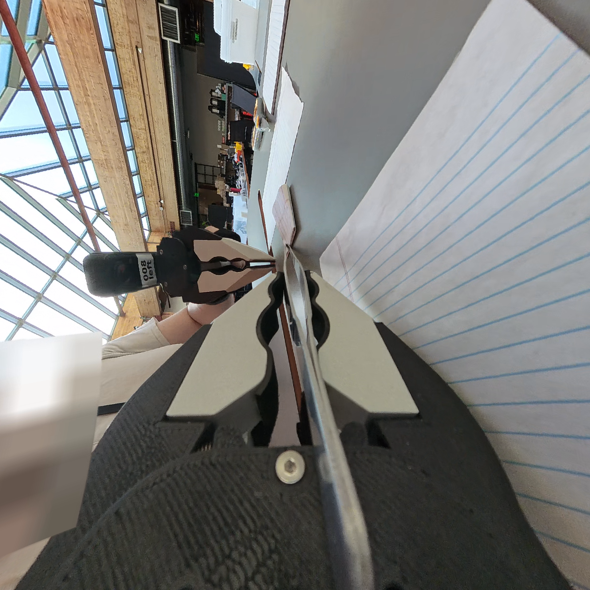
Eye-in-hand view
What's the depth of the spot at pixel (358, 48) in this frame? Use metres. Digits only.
0.13
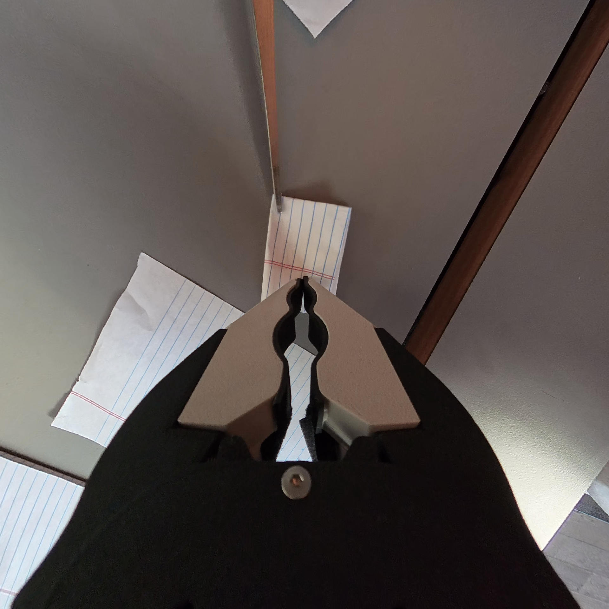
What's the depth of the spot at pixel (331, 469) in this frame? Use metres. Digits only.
0.05
